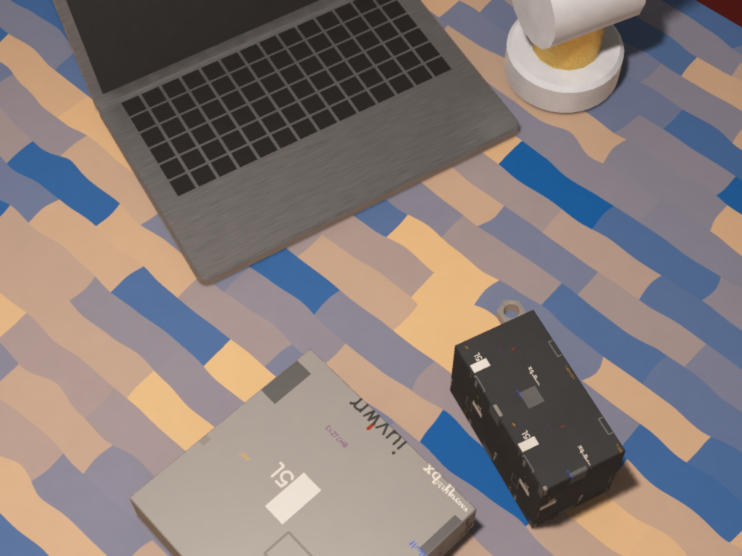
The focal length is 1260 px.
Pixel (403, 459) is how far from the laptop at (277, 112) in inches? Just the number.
13.5
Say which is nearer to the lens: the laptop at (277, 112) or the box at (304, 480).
box
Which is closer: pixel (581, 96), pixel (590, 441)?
pixel (590, 441)
